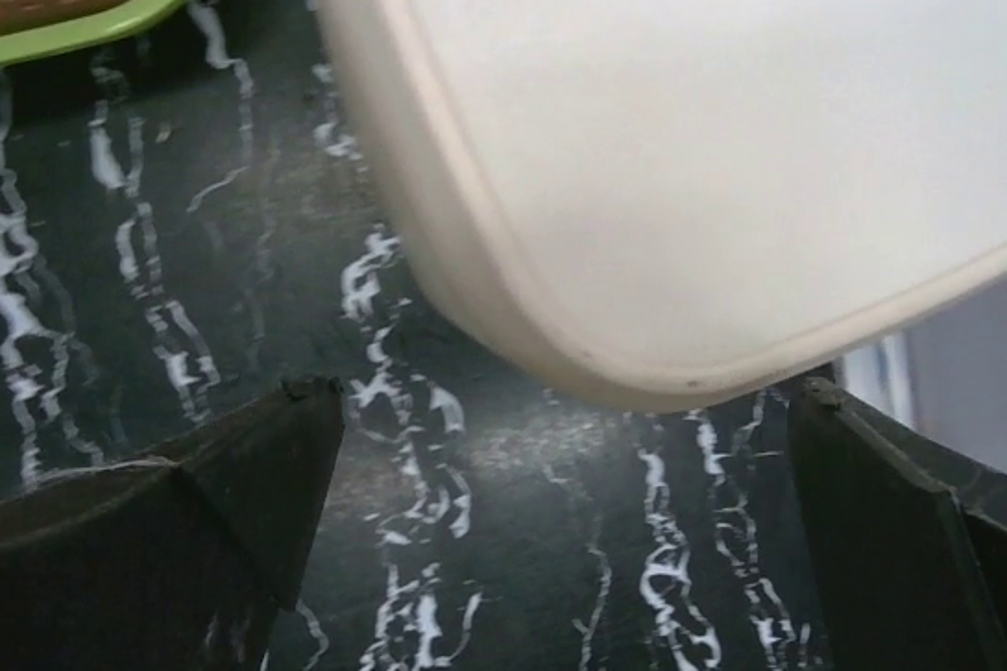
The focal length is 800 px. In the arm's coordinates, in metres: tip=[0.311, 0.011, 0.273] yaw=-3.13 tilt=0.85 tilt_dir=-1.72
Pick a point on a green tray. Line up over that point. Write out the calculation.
Green tray: at (8, 50)
Going straight down, the gripper lands at: (548, 383)
Error right in the image ≈ -0.173 m
Error up in the image ≈ 0.102 m
Image right, in the arm's axes = (cos(yaw), sin(yaw)) = (cos(-3.13), sin(-3.13)) = (-1.000, -0.012)
Image up, in the arm's axes = (-sin(yaw), cos(yaw)) = (0.012, -1.000)
Move = error right · image right + error up · image up = -0.173 · (-1.000, -0.012) + 0.102 · (0.012, -1.000) = (0.174, -0.100) m
Goal = tip + move = (0.311, 0.011) + (0.174, -0.100) = (0.485, -0.089) m
Distance to move = √(0.174² + (-0.100)²) = 0.201 m
Lined up before the move (within 0.02 m)? 0.201 ≥ 0.02, so no
